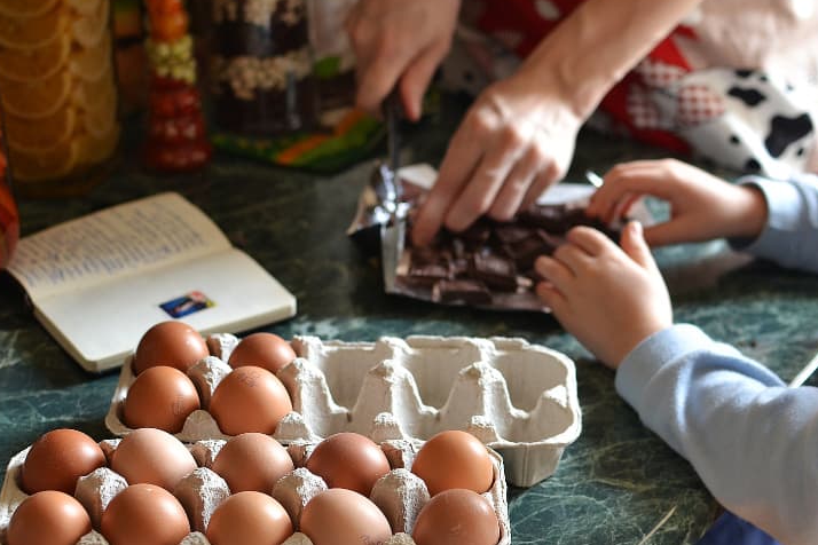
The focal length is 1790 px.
The photo places the open notebook at (141, 277) at a depth of 1109 millimeters.
The photo places the chocolate bar at (490, 258) at a depth of 1109 millimeters.
The photo places the brown egg at (345, 527) at a depth of 845 millimeters.
A straight line from the brown egg at (345, 527) to the open notebook at (141, 277) would be 321 millimeters long.
